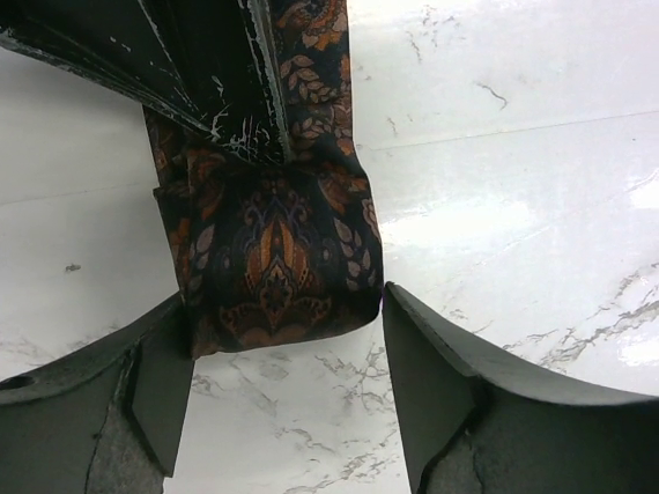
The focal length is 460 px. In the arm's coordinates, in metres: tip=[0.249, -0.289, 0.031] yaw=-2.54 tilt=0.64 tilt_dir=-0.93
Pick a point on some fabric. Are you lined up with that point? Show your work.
Fabric: at (274, 244)
Going straight down, the gripper lands at: (290, 297)
Offset right in the image ≈ -0.003 m
Offset up in the image ≈ 0.022 m
Image right, in the arm's axes = (cos(yaw), sin(yaw)) = (cos(-2.54), sin(-2.54)) = (-0.824, -0.566)
Image up, in the arm's axes = (-sin(yaw), cos(yaw)) = (0.566, -0.824)
Move = offset right * image right + offset up * image up = -0.003 * (-0.824, -0.566) + 0.022 * (0.566, -0.824) = (0.015, -0.016) m
Goal = tip + move = (0.249, -0.289) + (0.015, -0.016) = (0.264, -0.305) m
Length of the move = sqrt(0.015^2 + (-0.016)^2) = 0.022 m
Lined up (within 0.02 m)? 0.022 >= 0.02, so no
